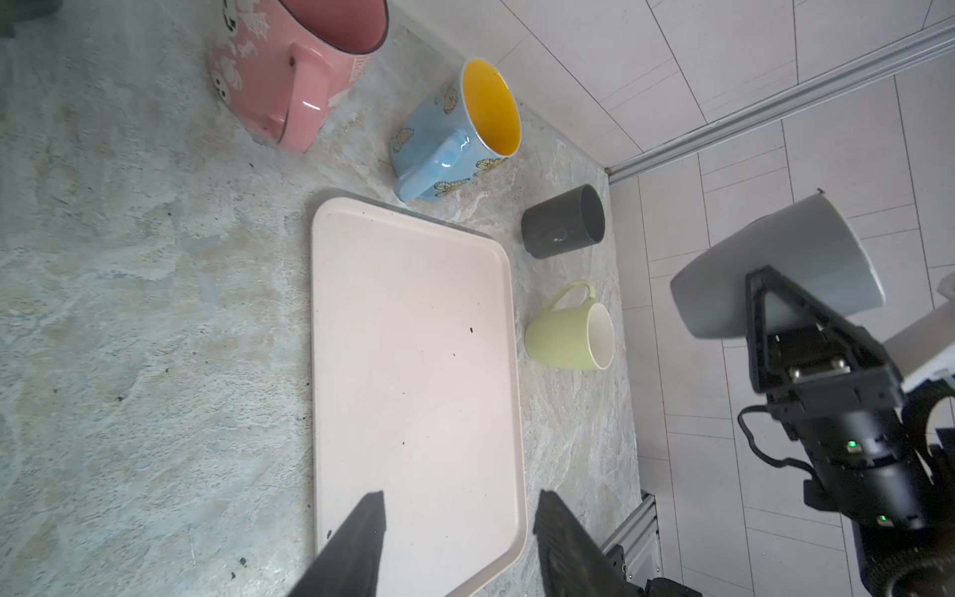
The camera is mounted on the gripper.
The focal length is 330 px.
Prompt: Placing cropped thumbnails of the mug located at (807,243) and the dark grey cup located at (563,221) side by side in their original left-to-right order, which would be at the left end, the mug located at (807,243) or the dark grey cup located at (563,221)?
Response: the dark grey cup

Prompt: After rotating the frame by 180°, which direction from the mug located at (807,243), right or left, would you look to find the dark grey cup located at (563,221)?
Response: right

